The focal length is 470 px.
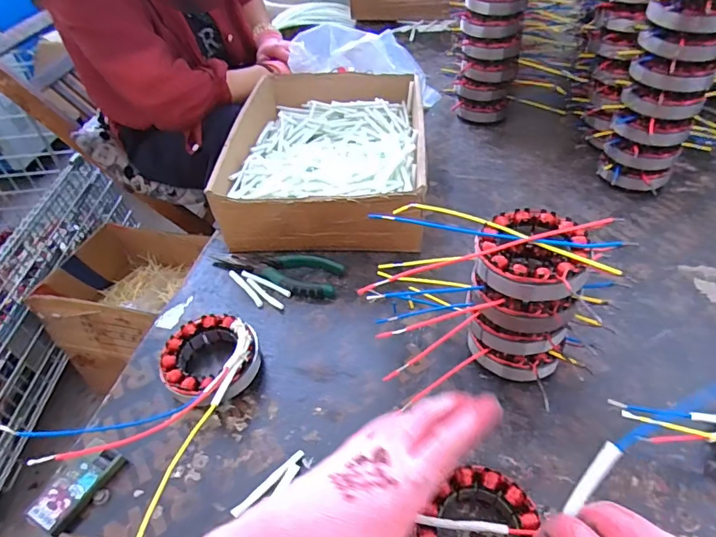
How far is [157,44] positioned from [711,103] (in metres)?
0.888

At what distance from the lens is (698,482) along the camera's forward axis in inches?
13.74

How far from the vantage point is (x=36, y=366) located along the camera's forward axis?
0.959 metres

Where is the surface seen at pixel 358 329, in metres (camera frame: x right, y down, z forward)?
(0.001, 0.061, 0.468)

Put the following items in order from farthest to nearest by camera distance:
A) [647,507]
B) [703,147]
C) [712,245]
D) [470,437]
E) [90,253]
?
[90,253] → [703,147] → [712,245] → [647,507] → [470,437]

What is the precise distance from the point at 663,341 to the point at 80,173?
120.5 centimetres

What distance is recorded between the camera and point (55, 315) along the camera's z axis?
0.936m

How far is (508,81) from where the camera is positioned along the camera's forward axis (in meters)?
0.716

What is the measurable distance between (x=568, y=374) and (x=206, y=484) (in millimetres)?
324

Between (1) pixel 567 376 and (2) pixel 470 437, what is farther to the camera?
(1) pixel 567 376

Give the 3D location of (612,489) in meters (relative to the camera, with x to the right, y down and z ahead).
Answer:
(0.194, 0.168, 0.350)

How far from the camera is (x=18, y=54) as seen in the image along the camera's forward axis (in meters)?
0.967

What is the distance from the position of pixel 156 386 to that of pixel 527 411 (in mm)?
336

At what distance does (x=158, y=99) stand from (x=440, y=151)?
45.5 cm

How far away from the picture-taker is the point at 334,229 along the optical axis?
53.8cm

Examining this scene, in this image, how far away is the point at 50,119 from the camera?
0.971 metres

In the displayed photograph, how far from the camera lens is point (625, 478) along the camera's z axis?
356mm

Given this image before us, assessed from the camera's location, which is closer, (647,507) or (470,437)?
(470,437)

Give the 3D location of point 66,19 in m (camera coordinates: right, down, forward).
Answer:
(-0.432, -0.370, 0.713)

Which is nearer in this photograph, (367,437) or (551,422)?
(367,437)

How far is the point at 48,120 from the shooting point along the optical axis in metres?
0.965

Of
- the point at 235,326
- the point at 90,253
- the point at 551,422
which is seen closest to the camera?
the point at 551,422

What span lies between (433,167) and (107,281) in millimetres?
807
